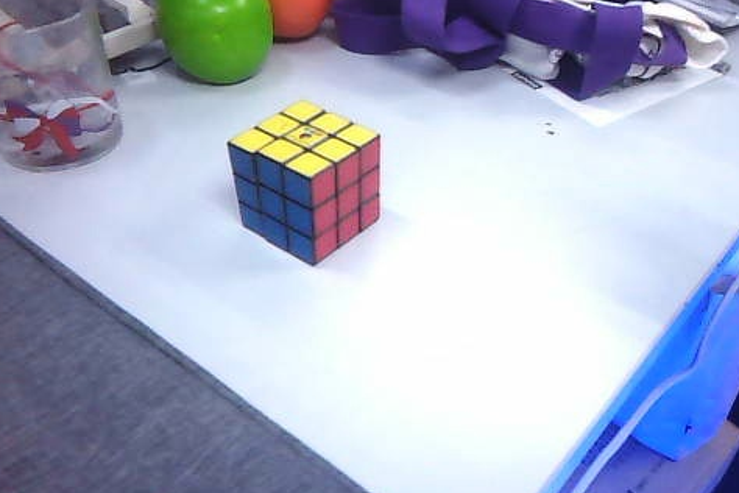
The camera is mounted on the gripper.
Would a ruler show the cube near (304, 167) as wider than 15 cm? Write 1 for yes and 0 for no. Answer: 0
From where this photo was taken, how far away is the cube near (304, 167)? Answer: 35.1 cm
